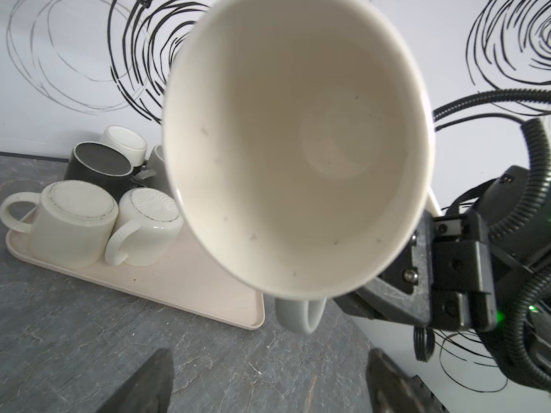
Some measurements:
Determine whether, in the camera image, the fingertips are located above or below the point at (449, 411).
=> Above.
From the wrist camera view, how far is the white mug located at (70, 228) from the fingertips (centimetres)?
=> 31.9
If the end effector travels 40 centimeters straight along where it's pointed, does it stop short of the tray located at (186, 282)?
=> No.
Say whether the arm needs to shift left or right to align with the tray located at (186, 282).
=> left
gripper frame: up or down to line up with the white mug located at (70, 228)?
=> down
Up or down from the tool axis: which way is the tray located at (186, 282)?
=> down
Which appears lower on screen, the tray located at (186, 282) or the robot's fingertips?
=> The robot's fingertips.
